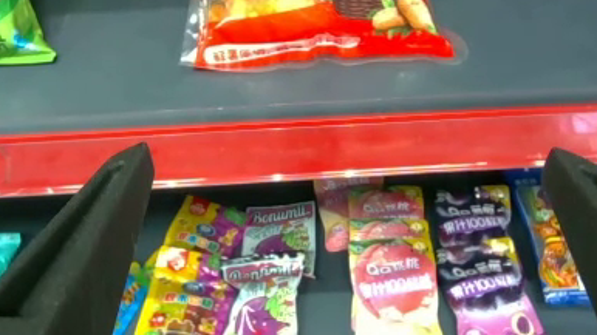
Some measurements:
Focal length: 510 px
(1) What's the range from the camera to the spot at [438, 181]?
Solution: 790 millimetres
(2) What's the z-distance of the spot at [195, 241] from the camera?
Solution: 740 millimetres
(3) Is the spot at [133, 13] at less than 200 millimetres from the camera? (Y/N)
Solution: N
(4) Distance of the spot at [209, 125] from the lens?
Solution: 319 millimetres
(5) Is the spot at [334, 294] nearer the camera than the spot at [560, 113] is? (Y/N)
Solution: N
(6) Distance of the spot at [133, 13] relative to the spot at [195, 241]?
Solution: 396 millimetres
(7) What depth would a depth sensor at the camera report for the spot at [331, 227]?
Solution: 750 millimetres
